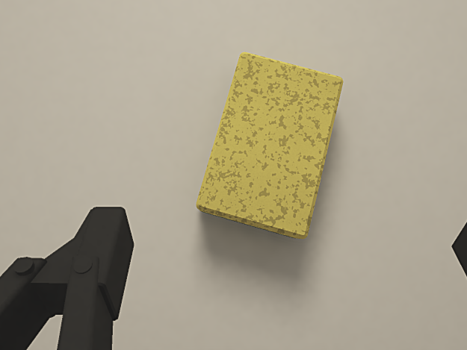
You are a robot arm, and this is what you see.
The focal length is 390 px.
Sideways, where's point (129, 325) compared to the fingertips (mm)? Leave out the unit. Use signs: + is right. -73
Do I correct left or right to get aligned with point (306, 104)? right
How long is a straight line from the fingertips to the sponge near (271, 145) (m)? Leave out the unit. 0.088
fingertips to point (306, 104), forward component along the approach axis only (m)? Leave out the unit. 0.099
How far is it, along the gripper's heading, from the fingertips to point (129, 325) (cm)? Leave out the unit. 2.0
